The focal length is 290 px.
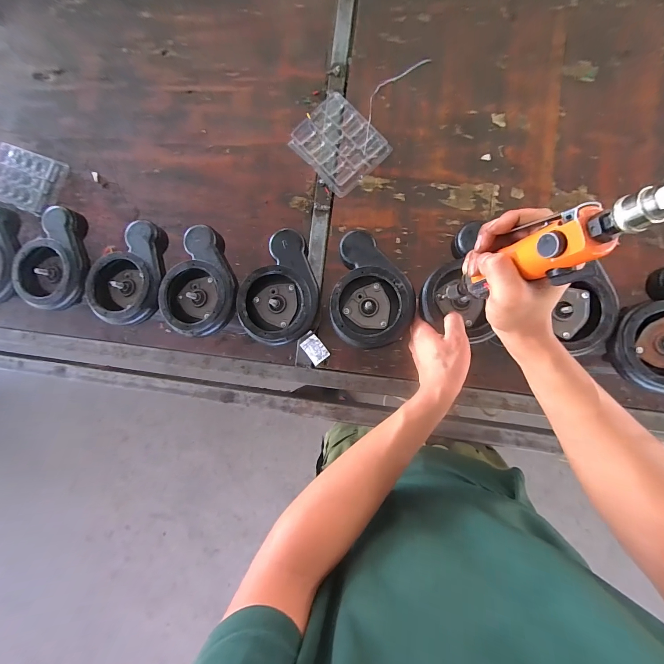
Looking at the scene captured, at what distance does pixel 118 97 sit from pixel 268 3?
1.412ft

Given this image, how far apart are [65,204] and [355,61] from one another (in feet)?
2.422

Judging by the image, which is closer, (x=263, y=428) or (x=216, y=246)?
(x=216, y=246)

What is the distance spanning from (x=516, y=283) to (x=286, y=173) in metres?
0.559

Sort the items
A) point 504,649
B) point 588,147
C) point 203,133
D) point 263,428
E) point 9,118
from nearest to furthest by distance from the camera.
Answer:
point 504,649 < point 588,147 < point 203,133 < point 9,118 < point 263,428

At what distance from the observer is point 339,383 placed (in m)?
0.604

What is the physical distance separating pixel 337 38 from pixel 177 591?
7.655 feet

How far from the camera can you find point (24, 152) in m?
0.716

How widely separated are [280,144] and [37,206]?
613mm

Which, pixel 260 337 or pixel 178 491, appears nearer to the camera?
pixel 260 337

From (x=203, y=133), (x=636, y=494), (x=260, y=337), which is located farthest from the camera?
(x=203, y=133)

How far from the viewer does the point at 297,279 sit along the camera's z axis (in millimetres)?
427

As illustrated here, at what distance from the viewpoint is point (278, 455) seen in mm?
1477

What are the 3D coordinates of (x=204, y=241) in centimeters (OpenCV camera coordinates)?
(-19.6, -13.8, 45.2)

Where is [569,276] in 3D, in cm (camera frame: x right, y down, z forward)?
(18.5, -4.3, 23.0)

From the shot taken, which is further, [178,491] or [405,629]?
[178,491]

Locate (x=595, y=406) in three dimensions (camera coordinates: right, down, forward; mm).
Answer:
(243, 68, 271)

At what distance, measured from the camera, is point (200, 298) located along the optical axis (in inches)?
18.27

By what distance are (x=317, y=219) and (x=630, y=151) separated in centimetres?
62.1

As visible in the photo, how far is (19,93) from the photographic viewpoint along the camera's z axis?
772mm

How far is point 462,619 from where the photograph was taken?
0.726 feet

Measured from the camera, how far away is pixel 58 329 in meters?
0.683

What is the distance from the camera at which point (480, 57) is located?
1.947 feet
